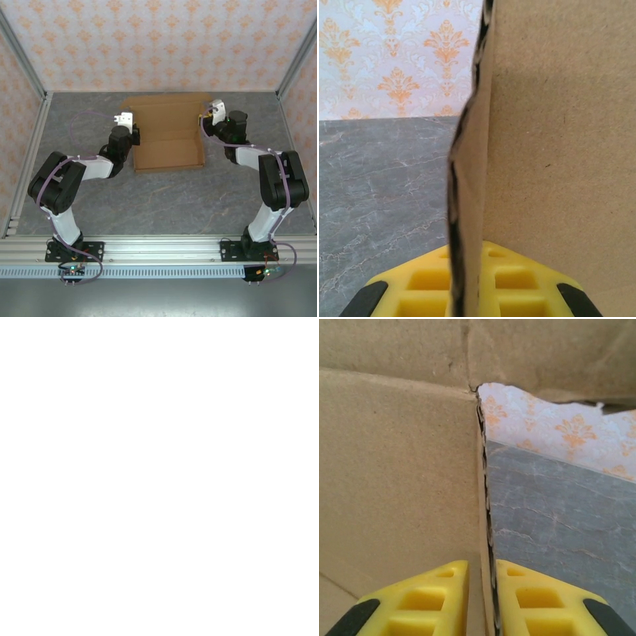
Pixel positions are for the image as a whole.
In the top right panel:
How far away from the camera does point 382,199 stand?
0.27 metres

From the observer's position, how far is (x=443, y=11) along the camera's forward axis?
1.064 ft

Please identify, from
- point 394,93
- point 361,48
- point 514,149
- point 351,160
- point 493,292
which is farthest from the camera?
point 394,93

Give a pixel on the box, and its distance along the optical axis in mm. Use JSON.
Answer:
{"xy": [577, 132], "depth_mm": 96}

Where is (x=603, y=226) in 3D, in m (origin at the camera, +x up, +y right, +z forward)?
(-0.031, 0.057, 0.119)

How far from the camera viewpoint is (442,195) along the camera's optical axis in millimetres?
277

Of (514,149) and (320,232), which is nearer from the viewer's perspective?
(514,149)

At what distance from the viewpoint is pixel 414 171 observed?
11.86 inches

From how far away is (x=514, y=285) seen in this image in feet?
0.24

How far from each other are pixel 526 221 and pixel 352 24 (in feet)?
1.10

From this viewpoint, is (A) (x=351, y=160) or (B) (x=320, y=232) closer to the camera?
(B) (x=320, y=232)

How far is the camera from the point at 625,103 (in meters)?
0.10

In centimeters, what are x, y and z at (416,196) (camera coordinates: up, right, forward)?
(-4.0, -6.5, 27.3)

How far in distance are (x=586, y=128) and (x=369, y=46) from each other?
33.0 centimetres

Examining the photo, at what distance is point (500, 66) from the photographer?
8.0 cm

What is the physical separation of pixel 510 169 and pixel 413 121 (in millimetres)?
305

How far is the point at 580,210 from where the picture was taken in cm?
11.1

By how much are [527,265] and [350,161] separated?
11.29 inches
